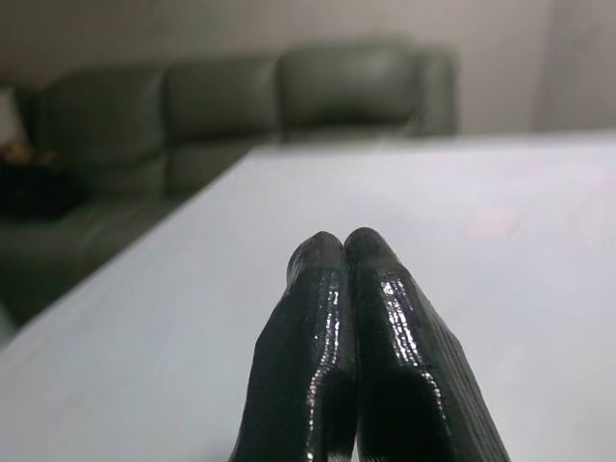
The range from the camera to the surface at [411, 299] is 0.067 meters.
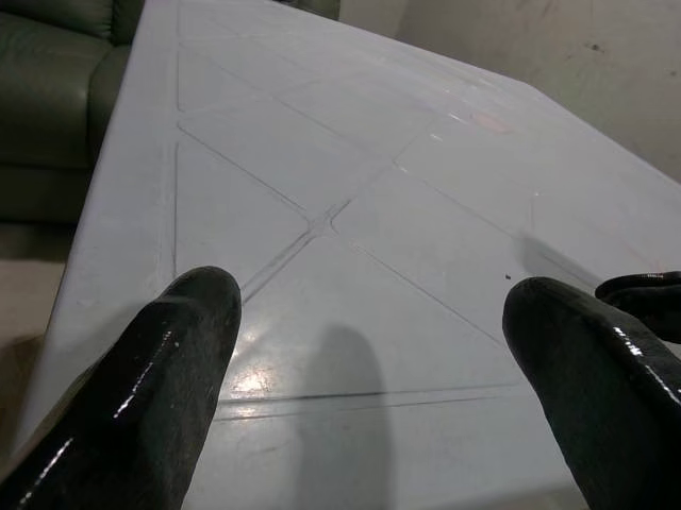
The range from the camera to the surface at [201, 277] is 0.093 meters.
